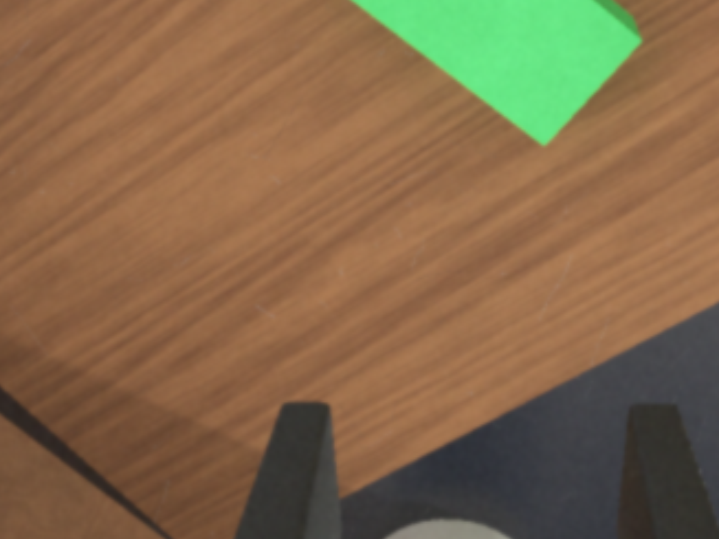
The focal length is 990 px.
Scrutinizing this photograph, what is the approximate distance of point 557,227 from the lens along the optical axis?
418mm

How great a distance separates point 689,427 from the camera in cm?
47.1

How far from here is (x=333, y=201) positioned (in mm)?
425

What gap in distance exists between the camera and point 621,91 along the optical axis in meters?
0.382

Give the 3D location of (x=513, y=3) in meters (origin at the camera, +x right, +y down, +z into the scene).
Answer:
(0.054, -0.094, 0.341)

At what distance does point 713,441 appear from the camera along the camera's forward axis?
473 mm

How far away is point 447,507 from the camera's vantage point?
51.5cm

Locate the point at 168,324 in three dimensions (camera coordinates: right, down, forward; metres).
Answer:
(-0.086, 0.024, 0.469)

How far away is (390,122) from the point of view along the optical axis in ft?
1.318

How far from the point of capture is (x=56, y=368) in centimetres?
49.1

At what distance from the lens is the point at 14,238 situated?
45.4 cm

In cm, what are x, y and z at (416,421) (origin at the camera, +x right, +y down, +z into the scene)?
(2.8, 7.3, 48.4)
